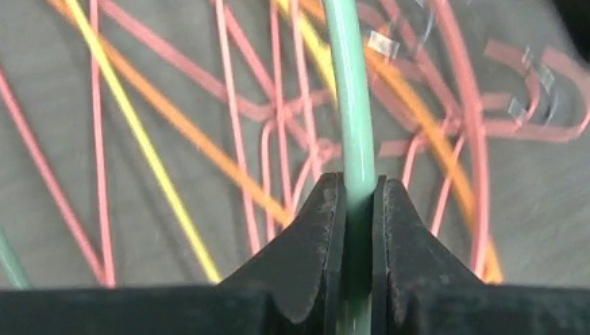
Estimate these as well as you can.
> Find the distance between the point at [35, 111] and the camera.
34.4 cm
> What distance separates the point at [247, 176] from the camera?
35.8 cm
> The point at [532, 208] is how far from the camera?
38.9 cm
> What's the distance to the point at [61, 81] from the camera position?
34.8 cm
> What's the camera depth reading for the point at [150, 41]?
36.0 cm
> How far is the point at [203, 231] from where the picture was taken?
35.0 cm
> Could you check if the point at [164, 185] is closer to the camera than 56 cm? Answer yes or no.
yes
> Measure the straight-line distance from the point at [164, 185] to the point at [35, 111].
8.2 cm
